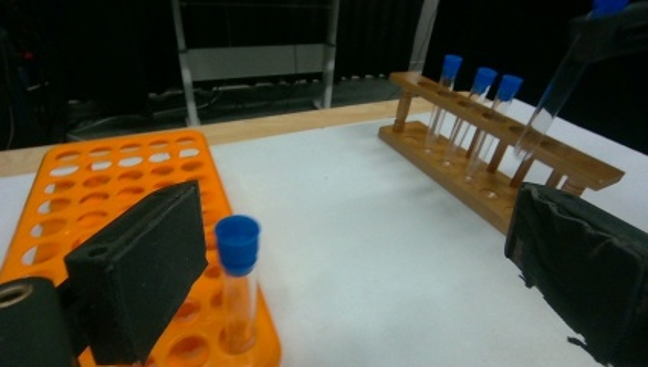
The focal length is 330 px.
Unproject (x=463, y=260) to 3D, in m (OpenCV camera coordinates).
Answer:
(0.116, 0.063, 0.275)

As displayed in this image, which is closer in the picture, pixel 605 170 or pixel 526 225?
pixel 526 225

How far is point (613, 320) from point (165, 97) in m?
2.27

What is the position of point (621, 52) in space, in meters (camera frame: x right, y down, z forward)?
(0.173, -0.076, 0.192)

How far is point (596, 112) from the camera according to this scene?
37.40 inches

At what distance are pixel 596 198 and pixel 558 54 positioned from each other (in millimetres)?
885

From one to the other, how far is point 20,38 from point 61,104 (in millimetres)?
301

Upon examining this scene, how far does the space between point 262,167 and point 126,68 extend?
1414 millimetres

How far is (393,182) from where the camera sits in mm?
360

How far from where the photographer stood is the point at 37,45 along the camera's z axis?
1511 millimetres

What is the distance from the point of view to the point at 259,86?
7.312 feet

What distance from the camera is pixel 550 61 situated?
1.05 m

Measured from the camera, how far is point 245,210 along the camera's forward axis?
304 millimetres

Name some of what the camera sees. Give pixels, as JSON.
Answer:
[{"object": "wooden rack", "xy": [489, 144]}]

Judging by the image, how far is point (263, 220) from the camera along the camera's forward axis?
29.4 cm

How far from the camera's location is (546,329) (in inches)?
9.00

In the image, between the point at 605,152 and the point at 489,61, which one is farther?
the point at 489,61
